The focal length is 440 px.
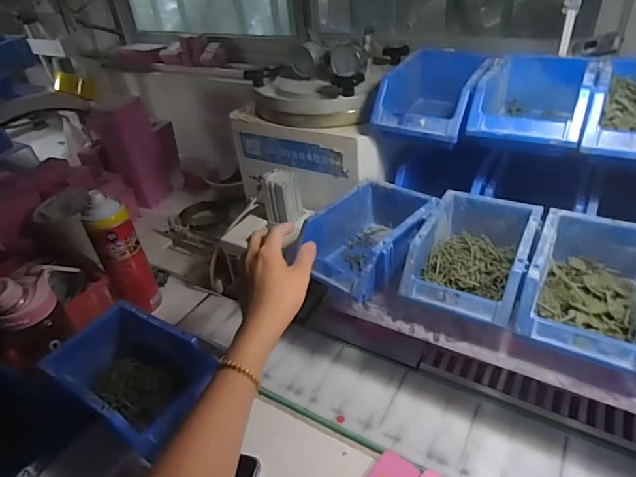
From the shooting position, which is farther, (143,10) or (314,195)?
(143,10)

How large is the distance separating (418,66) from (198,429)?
59.9 centimetres

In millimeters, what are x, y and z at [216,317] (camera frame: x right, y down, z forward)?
(-157, 122, 681)

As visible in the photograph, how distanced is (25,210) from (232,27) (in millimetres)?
726

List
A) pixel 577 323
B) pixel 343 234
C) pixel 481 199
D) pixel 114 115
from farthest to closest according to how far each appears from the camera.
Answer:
pixel 114 115
pixel 343 234
pixel 481 199
pixel 577 323

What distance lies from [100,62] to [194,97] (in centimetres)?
35.6

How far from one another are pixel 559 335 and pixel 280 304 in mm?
277

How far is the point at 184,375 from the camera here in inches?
19.87

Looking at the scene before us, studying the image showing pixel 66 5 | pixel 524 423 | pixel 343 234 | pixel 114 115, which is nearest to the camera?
pixel 524 423

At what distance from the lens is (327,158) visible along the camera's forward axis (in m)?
0.662

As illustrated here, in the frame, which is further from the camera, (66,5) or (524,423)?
(66,5)

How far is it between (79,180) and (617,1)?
1045 mm

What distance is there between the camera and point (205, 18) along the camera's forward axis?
1.243m

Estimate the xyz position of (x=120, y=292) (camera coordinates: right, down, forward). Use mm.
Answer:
(-308, 84, 685)

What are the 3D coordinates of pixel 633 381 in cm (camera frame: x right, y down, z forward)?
(30.0, 13.6, 41.8)

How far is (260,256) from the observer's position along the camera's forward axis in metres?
0.468

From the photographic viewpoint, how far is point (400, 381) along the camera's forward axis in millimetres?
568

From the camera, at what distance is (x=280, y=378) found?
58.5 centimetres

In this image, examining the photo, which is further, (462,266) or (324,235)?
(324,235)

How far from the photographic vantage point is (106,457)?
46.5 cm

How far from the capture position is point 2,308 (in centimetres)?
50.7

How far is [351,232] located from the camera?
64.9 cm

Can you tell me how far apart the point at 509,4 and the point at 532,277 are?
711 mm
